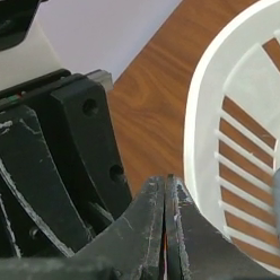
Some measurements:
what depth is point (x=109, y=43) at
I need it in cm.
74.3 cm
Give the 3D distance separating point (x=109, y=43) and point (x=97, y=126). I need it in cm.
56.6 cm
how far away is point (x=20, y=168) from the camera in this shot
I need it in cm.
18.0 cm
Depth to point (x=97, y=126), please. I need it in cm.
19.9 cm
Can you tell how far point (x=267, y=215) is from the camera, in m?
0.411 m
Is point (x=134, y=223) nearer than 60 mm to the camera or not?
No
